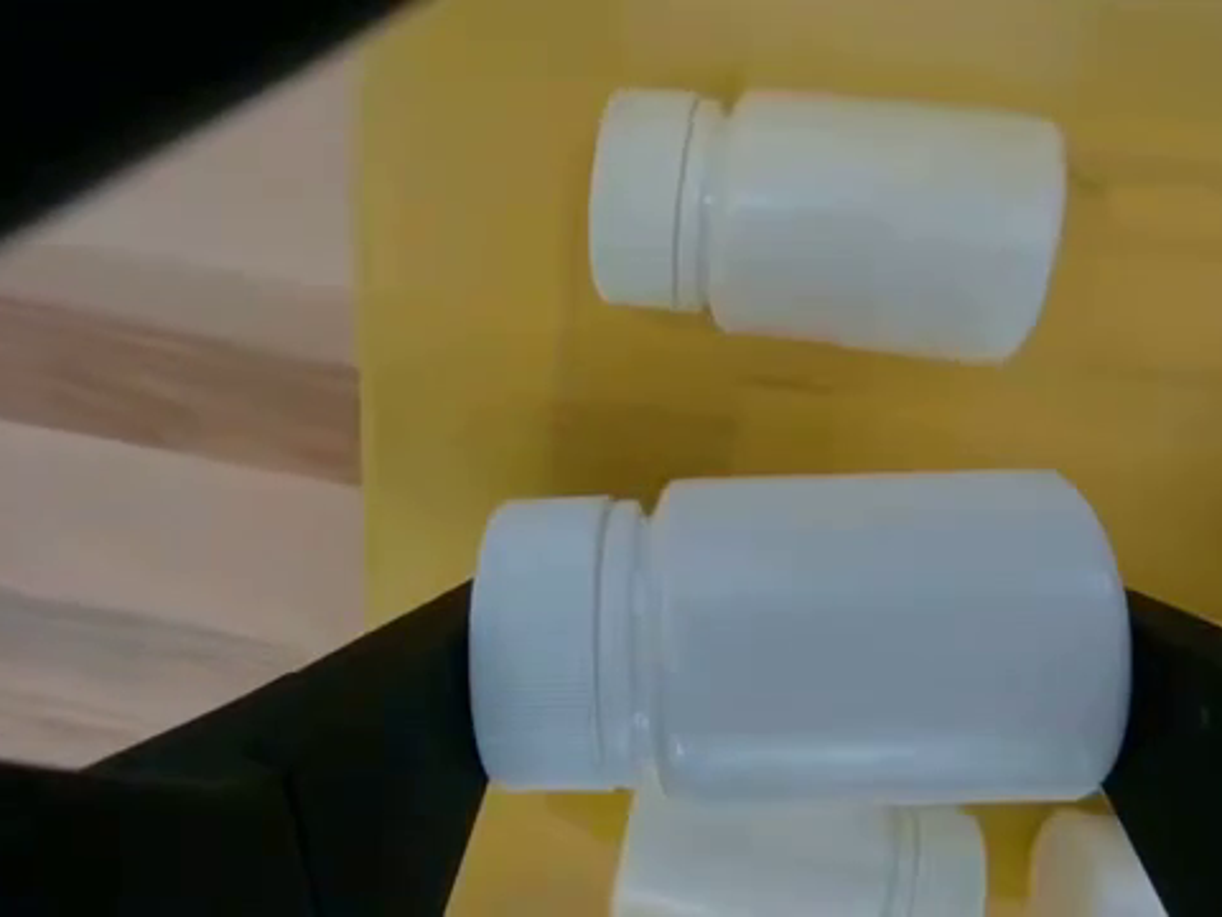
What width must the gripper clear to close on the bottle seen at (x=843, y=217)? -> The bottle seen at (x=843, y=217) measures 3.7 cm across.
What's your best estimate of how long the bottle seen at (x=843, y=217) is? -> Measured along its longest side, the bottle seen at (x=843, y=217) is about 7.0 cm.
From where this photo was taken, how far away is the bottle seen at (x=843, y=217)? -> Along the camera's viewing axis, the bottle seen at (x=843, y=217) is 12.2 cm out.
